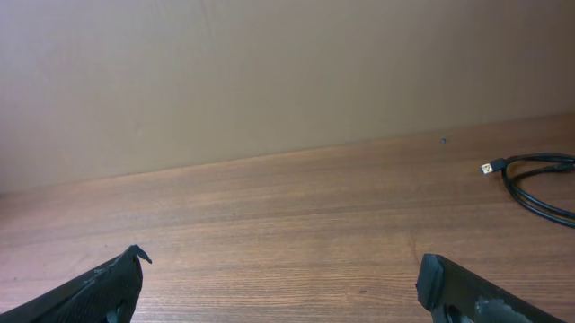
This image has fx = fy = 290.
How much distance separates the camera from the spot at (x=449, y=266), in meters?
0.083
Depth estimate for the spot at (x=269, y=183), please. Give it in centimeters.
53.7
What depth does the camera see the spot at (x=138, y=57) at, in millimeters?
597
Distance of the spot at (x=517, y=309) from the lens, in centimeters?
6.1
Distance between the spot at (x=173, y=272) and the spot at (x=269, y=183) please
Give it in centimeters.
22.3
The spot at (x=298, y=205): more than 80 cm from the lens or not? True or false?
False
